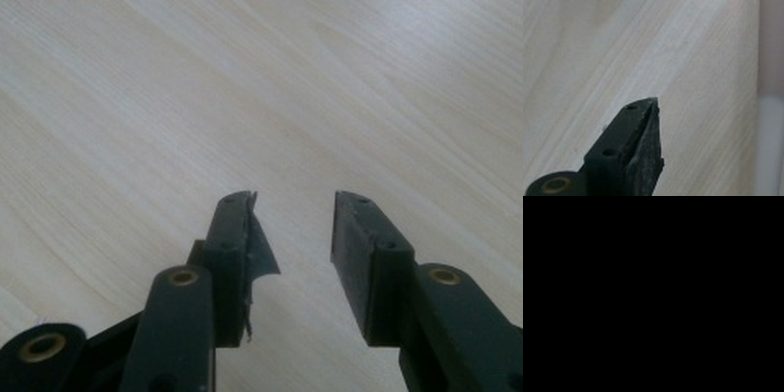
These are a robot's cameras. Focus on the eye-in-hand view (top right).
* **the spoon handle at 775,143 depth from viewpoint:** 0.156 m
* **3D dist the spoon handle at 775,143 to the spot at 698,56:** 0.060 m
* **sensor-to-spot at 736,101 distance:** 0.167 m
